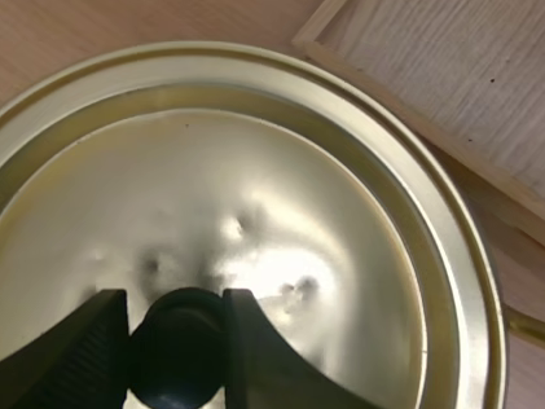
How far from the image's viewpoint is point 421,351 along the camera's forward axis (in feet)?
0.498

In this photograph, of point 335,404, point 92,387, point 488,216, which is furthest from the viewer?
point 488,216

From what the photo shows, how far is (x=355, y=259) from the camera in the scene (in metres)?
0.151

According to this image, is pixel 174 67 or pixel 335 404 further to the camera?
pixel 174 67

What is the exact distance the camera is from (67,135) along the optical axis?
0.477 feet

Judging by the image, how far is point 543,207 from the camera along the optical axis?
21.8cm

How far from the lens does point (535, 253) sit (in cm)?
23.9

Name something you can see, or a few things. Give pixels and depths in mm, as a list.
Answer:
- black knob (179, 348): 119 mm

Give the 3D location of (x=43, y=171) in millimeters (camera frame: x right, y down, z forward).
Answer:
(-69, -10, 146)

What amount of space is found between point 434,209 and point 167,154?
7.8 cm

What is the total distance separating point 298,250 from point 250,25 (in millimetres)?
143

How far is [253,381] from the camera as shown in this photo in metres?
0.073

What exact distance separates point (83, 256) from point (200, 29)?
146mm

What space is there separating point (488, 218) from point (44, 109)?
0.195 metres

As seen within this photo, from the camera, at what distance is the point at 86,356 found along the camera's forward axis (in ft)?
0.300

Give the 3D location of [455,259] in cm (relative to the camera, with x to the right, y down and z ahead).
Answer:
(5.0, 1.5, 14.5)

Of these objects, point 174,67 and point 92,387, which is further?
point 174,67

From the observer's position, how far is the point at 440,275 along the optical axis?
14.7 cm
